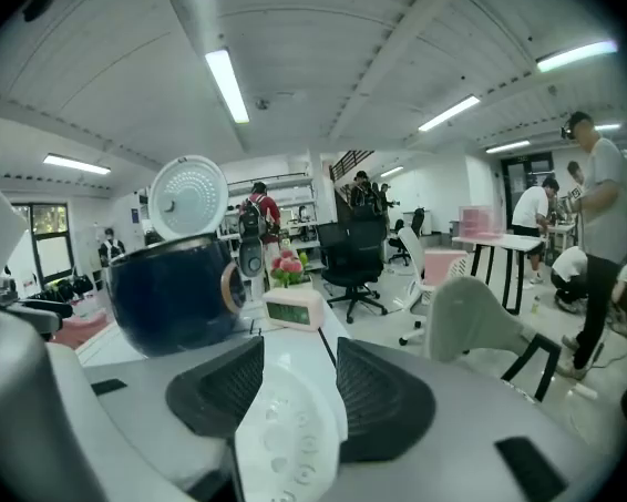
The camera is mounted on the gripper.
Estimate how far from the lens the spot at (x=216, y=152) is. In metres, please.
2.94 m, roughly.

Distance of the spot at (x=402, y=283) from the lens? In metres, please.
About 2.30 m from the camera.

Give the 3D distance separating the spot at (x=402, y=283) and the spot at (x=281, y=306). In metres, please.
About 2.42 m apart.

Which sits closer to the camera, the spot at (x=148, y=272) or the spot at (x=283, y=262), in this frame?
Going with the spot at (x=148, y=272).

